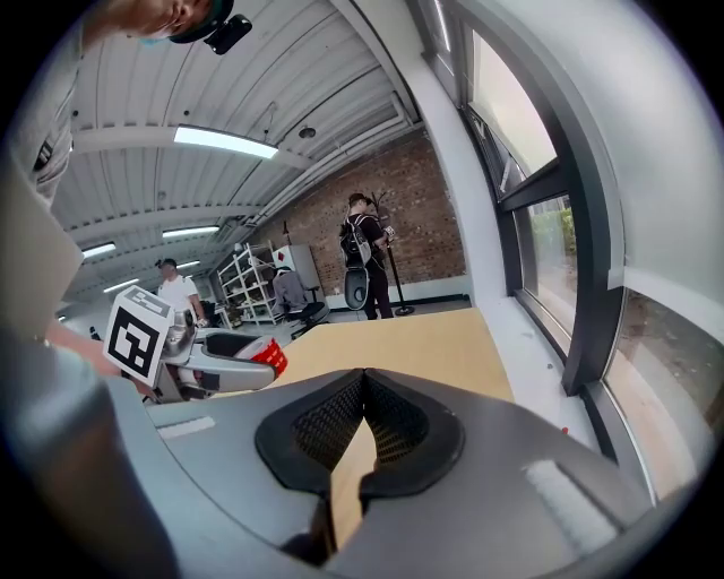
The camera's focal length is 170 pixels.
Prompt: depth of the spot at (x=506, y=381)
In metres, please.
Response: About 0.180 m.

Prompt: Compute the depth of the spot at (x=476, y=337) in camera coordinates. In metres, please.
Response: About 0.306 m.

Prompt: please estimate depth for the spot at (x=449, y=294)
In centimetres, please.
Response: About 241.3 cm.

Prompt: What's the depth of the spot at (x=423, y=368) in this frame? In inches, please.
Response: About 11.0 in.

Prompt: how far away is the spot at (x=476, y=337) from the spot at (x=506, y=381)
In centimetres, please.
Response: About 13.2 cm.

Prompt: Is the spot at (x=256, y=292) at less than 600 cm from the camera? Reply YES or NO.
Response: YES.

